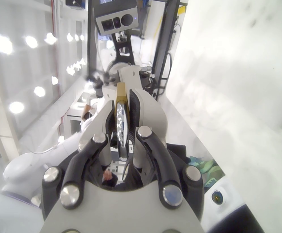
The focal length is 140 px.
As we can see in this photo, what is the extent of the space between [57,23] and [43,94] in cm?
237.9

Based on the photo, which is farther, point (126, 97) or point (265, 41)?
point (265, 41)

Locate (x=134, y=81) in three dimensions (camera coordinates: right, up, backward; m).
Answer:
(-0.011, 0.052, -0.205)

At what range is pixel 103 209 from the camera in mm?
56

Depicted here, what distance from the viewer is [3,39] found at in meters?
2.562

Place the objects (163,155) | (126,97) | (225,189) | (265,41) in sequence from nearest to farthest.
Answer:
(163,155) → (126,97) → (265,41) → (225,189)

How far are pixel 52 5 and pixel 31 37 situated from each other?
3.910ft

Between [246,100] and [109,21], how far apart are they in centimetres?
23.3

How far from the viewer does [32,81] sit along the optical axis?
3653 millimetres

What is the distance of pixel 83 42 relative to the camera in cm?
480.8

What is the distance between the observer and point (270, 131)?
178 millimetres

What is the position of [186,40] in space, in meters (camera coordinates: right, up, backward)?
(0.134, 0.220, -0.389)

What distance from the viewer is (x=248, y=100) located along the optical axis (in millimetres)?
208

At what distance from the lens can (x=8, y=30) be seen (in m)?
2.603

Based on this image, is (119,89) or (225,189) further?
(225,189)

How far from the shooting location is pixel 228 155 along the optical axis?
24.2 centimetres

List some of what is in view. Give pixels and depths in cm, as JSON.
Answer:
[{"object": "lock", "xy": [121, 90], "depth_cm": 12.5}]
